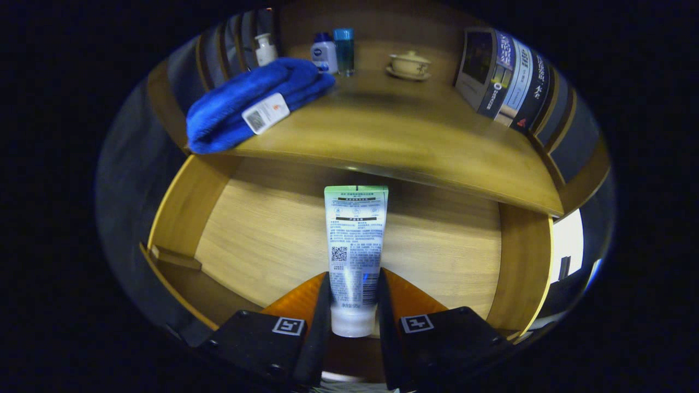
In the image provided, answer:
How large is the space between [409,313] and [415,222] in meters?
0.166

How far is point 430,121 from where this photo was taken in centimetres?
16.6

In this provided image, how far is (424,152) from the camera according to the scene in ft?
0.458

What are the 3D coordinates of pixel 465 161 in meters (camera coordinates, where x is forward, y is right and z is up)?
(0.135, 0.101, 0.043)

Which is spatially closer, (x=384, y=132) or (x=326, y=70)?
(x=384, y=132)

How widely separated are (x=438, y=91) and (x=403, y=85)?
0.210ft

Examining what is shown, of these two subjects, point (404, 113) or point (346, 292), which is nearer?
point (346, 292)

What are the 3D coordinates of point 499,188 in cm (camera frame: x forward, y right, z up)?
(12.1, 13.2, 1.6)

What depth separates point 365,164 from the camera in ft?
0.441

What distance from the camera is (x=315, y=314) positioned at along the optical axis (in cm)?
7.5

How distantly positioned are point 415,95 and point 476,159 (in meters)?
0.151

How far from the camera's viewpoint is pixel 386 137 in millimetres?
149

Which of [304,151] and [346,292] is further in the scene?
[304,151]

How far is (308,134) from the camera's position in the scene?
0.154 meters

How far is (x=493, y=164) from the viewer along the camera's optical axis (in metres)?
0.135

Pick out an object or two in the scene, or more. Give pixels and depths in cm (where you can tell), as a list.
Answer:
- white tube (355,245): 11.5 cm
- drawer (262,230)

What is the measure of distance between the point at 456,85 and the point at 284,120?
1.177 feet

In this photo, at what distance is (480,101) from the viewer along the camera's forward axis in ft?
0.558
